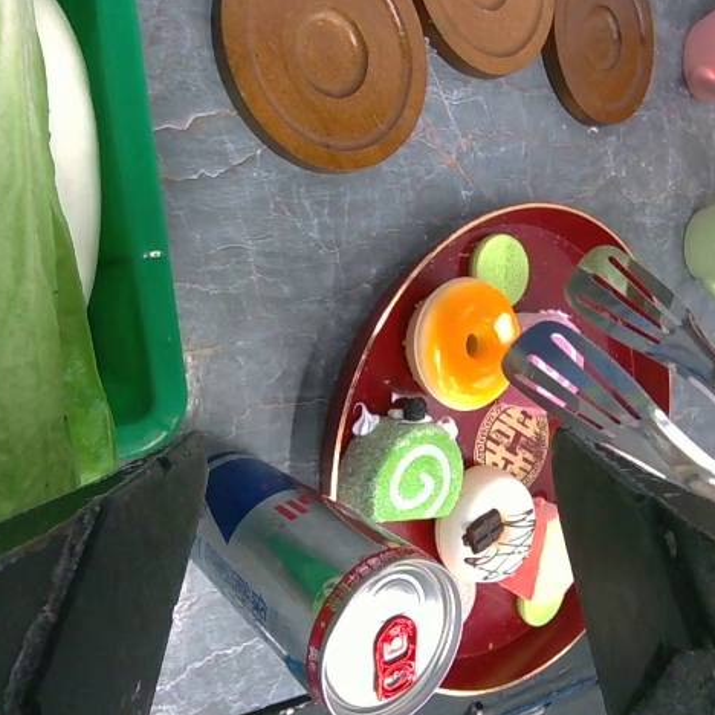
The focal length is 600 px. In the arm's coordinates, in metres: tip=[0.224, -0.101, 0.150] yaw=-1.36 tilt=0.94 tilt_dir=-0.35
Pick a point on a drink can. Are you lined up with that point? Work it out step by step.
Drink can: at (330, 593)
Going straight down, the gripper lands at: (191, 379)
Offset right in the image ≈ -0.005 m (as if seen from straight overhead; perspective puts the point's pixel right of the landing spot)
Offset up in the image ≈ -0.046 m
Image right, in the arm's axes = (cos(yaw), sin(yaw)) = (cos(-1.36), sin(-1.36)) = (0.209, -0.978)
Image up, in the arm's axes = (-sin(yaw), cos(yaw)) = (0.978, 0.209)
Move = offset right × image right + offset up × image up = -0.005 × (0.209, -0.978) + (-0.046) × (0.978, 0.209) = (-0.046, -0.005) m
Goal = tip + move = (0.224, -0.101) + (-0.046, -0.005) = (0.178, -0.106) m
Distance to move = √((-0.046)² + (-0.005)²) = 0.046 m
Lined up (within 0.02 m)? 0.046 ≥ 0.02, so no
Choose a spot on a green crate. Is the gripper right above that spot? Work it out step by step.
Green crate: at (132, 271)
Going straight down, the gripper lands at: (191, 379)
Offset right in the image ≈ -0.038 m
Offset up in the image ≈ 0.044 m
Image right, in the arm's axes = (cos(yaw), sin(yaw)) = (cos(-1.36), sin(-1.36)) = (0.209, -0.978)
Image up, in the arm's axes = (-sin(yaw), cos(yaw)) = (0.978, 0.209)
Move = offset right × image right + offset up × image up = -0.038 × (0.209, -0.978) + 0.044 × (0.978, 0.209) = (0.035, 0.046) m
Goal = tip + move = (0.224, -0.101) + (0.035, 0.046) = (0.259, -0.055) m
Distance to move = √(0.035² + 0.046²) = 0.058 m
Lined up (within 0.02 m)? 0.058 ≥ 0.02, so no
